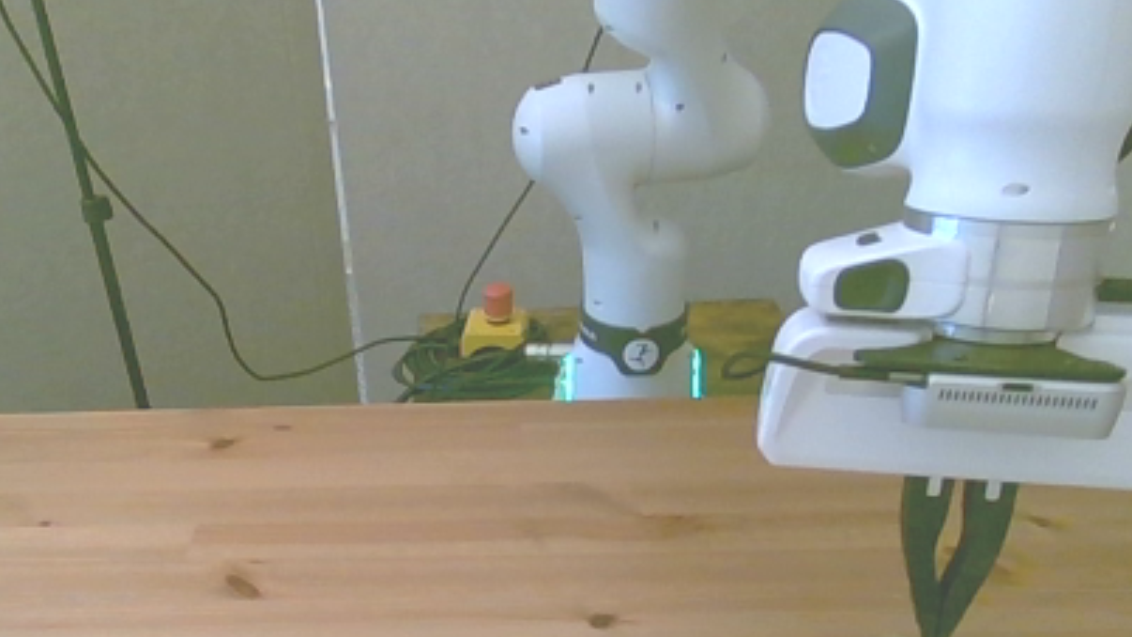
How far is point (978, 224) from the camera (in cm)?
47.0
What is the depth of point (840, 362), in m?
0.526
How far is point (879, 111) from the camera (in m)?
0.507
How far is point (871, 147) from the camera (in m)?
0.523
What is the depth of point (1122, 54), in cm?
43.9
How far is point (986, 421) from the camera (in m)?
0.519
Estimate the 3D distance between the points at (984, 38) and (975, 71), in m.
0.013
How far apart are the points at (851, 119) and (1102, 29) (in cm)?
11.2
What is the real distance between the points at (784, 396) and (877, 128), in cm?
12.8
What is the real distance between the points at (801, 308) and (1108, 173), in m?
0.136
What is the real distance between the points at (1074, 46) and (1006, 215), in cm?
7.1
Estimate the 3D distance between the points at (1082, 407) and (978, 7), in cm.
18.3
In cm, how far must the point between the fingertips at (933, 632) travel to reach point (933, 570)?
4.2
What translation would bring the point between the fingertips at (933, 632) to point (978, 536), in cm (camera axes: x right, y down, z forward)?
0.8, -5.1, -3.4
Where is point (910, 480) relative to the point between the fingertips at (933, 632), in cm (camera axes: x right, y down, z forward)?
-2.6, -7.9, -3.7
